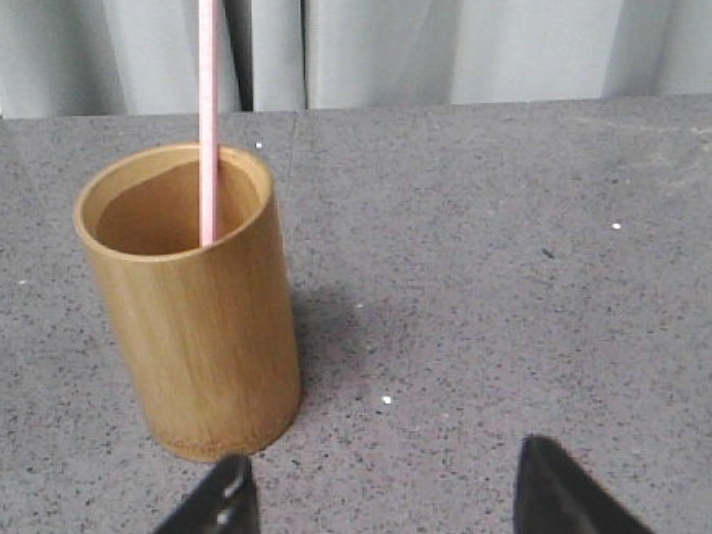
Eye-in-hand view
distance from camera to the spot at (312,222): 53.1 centimetres
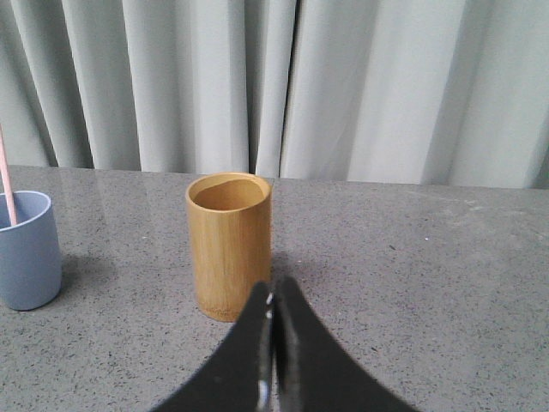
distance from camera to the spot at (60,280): 45.3 centimetres
